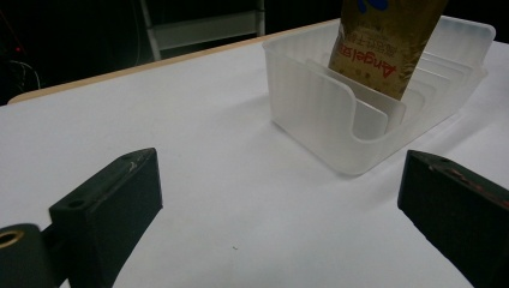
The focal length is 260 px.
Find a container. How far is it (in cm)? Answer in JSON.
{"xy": [325, 124], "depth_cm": 22.8}
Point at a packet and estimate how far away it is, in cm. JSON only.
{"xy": [388, 27], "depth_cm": 21.8}
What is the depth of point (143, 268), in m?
0.184
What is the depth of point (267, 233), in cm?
20.4
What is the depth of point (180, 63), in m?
0.455
